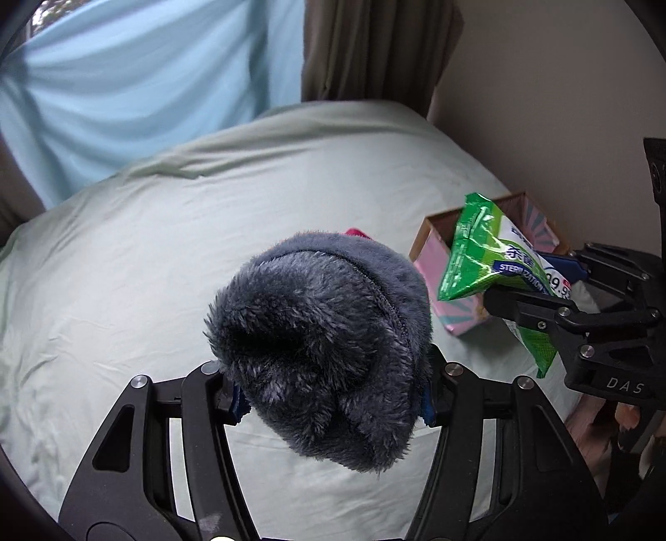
1. Which one is less deep in the scene, the point at (303, 114) or the point at (522, 360)? Return JSON.
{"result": "point at (522, 360)"}
2. Which one is less deep in the scene, the point at (269, 216) or the point at (190, 259)? Return JSON.
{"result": "point at (190, 259)"}
3. Which one is less deep in the scene, the point at (488, 375) or the point at (429, 407)? Return JSON.
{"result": "point at (429, 407)"}
